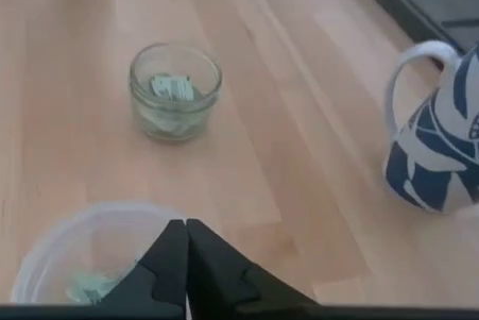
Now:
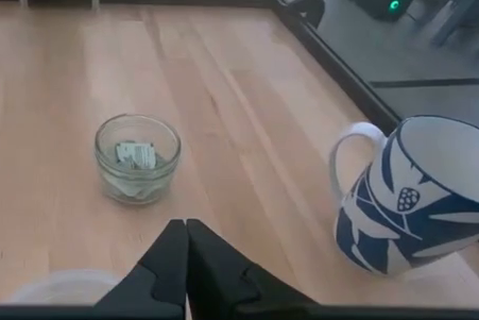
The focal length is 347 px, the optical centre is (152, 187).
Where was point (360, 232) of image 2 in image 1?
[417, 166]
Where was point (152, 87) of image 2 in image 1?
[183, 20]
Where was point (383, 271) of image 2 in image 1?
[439, 209]
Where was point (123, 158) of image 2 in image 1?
[159, 92]
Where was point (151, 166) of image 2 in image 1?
[189, 99]
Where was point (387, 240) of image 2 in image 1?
[449, 173]
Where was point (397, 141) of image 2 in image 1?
[478, 59]
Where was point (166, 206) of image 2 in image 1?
[204, 143]
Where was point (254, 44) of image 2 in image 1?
out of view
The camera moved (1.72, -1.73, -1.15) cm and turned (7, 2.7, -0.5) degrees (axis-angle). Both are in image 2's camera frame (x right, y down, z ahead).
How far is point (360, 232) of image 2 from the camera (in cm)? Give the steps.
In image 1: (417, 166)
Lens distortion: small
Corrected for the turn = (417, 166) rotated by (-7, -2.7, 0.5) degrees = (392, 211)
Disparity in x = 392 − 360 = 32 px
Pixels from centre = 392 − 152 = 240 px
Depth = (focal length × move right − pixels from centre × move ahead) ÷ disparity = (347 × 1.72 − 240 × (-1.15)) ÷ 32 = (596.84 − (-276)) ÷ 32 = 872.84 ÷ 32 = 27.3 cm
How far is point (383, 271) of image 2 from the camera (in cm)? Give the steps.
In image 1: (439, 209)
Lens distortion: small
Corrected for the turn = (439, 209) rotated by (-7, -2.7, 0.5) degrees = (416, 253)
Disparity in x = 416 − 383 = 33 px
Pixels from centre = 416 − 152 = 264 px
Depth = (focal length × move right − pixels from centre × move ahead) ÷ disparity = (347 × 1.72 − 264 × (-1.15)) ÷ 33 = (596.84 − (-303.6)) ÷ 33 = 900.44 ÷ 33 = 27.3 cm
